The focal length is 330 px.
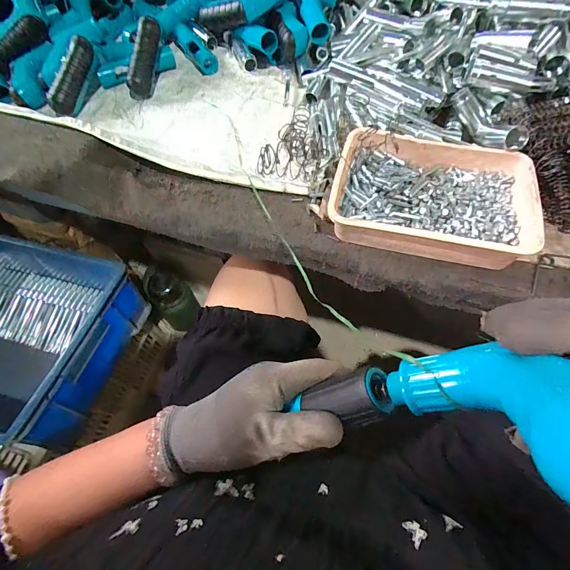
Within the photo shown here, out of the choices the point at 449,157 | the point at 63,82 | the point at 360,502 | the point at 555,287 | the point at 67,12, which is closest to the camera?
the point at 360,502

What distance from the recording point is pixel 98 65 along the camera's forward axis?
0.495 metres

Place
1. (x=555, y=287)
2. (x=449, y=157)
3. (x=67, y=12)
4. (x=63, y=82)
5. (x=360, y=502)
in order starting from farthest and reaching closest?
(x=67, y=12) > (x=63, y=82) > (x=449, y=157) > (x=555, y=287) > (x=360, y=502)

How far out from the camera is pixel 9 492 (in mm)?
269

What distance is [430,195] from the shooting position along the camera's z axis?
14.71 inches

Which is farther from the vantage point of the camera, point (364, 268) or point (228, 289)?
point (228, 289)

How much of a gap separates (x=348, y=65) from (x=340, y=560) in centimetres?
52.0

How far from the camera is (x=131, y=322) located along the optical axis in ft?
2.091

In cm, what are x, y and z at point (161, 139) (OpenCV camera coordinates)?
(-16.3, -19.3, 44.1)

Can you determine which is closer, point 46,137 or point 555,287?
point 555,287

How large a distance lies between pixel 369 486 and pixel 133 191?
15.77 inches

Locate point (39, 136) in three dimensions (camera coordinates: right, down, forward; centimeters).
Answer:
(-29.7, -18.0, 40.2)

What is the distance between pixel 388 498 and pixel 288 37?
1.895 ft

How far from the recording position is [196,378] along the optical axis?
1.367 ft

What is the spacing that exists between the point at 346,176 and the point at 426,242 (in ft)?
0.362

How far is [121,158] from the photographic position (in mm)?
402

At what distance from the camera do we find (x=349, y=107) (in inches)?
17.36

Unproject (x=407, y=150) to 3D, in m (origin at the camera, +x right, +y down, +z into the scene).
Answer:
(0.142, -0.156, 0.386)

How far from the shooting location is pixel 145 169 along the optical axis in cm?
41.1

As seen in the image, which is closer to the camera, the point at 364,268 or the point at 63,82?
the point at 364,268

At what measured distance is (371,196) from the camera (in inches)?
14.04

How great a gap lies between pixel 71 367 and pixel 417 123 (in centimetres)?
59.1

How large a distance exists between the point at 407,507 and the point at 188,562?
19.2 centimetres
